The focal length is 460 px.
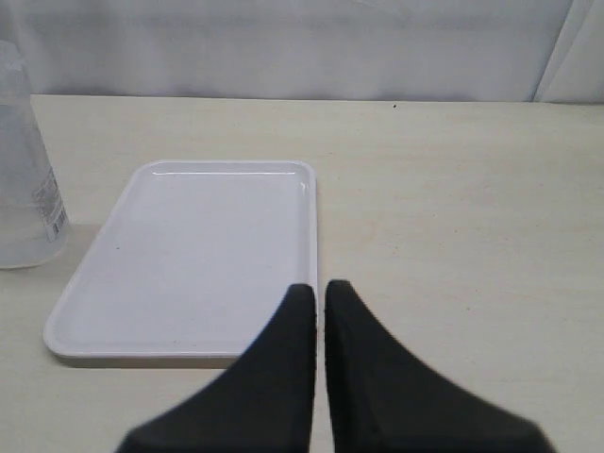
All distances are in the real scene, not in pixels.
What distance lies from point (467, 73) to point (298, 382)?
2.106 feet

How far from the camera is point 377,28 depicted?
1.958ft

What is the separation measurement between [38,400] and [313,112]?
456 millimetres

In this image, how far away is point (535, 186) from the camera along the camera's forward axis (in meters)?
0.489

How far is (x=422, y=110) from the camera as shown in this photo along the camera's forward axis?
0.637m

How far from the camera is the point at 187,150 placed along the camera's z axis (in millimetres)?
534

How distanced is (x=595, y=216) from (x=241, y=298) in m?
0.345

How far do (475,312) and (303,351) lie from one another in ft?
0.984

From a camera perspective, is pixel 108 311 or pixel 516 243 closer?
pixel 108 311

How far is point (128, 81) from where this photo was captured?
0.643 metres

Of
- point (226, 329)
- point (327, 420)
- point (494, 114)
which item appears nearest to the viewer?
point (327, 420)

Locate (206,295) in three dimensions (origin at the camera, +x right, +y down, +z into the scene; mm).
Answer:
(-72, 67, 354)

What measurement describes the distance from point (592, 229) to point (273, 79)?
1.372 ft

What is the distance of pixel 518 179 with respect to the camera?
498 millimetres

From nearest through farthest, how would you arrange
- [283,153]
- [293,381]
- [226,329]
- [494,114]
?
1. [293,381]
2. [226,329]
3. [283,153]
4. [494,114]

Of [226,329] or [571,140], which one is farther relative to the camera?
[571,140]

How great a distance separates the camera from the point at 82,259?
0.385 m

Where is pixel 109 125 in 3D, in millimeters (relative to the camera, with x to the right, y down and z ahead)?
(-236, -102, 580)

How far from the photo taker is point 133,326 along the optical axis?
32.9 cm

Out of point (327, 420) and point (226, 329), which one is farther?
point (226, 329)

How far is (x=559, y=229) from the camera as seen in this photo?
430 millimetres

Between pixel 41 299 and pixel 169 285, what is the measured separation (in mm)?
92

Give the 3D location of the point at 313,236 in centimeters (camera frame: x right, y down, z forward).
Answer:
(1.1, 2.5, 40.1)
